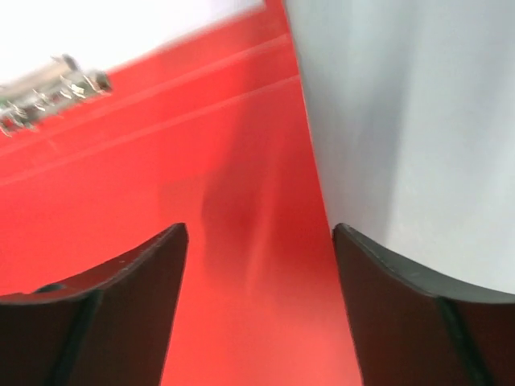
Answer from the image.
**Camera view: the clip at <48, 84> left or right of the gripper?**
left

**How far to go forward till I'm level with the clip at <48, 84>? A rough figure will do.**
4 inches

